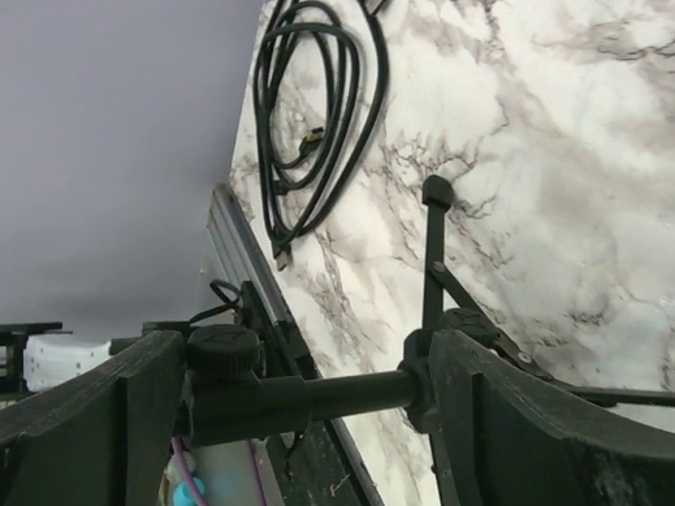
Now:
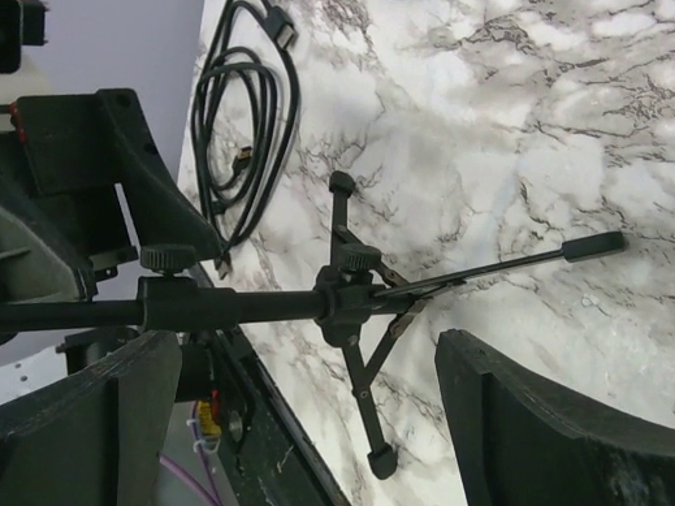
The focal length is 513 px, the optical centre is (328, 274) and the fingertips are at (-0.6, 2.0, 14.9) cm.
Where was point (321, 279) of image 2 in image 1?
[412, 352]
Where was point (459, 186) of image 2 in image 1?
[612, 256]
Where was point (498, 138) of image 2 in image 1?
out of view
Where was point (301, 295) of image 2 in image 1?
[386, 379]
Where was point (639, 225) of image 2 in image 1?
out of view
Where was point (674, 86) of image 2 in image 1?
out of view
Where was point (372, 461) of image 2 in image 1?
out of view
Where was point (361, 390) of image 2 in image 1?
[443, 470]
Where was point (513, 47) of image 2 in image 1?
out of view
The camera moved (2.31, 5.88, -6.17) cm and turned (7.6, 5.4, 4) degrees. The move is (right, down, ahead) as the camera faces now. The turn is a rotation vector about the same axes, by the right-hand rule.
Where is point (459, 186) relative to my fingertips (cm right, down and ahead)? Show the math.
Match in image 1: (612, 256)
Lens distortion: small
Corrected for the turn = (612, 256) rotated by (-7.6, -5.4, -4) degrees = (553, 306)
Parallax in y = 306 - 186 = 120 px
Pixels from centre = 306 - 274 = 32 px
Depth = (focal length × move down - pixels from centre × move ahead) / parallax = (513 × 5.88 - 32 × (-6.17)) / 120 = (3016.44 - (-197.44)) / 120 = 3213.88 / 120 = 26.8 cm
Right of the camera = (x - centre x) × depth / focal length = (459 - 328) × 26.8 / 513 = 6.8 cm
Down from the camera = (y - centre y) × depth / focal length = (186 - 274) × 26.8 / 513 = -4.6 cm
Offset = (right, down, depth) - fingertips = (6.8, -4.6, 26.8) - (-0.6, 2.0, 14.9) = (7.4, -6.6, 11.9) cm
Is that point where the fingertips would close? no
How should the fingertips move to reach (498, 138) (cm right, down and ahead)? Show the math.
Match in image 1: out of view, so can't triangulate
Depth by eye ≈ 24.7 cm
Right of the camera = (x - centre x) × depth / focal length = (498 - 328) × 24.7 / 513 = 8.2 cm
Down from the camera = (y - centre y) × depth / focal length = (138 - 274) × 24.7 / 513 = -6.5 cm
Offset = (right, down, depth) - fingertips = (8.2, -6.5, 24.7) - (-0.6, 2.0, 14.9) = (8.8, -8.5, 9.8) cm
Is that point where the fingertips would close? no
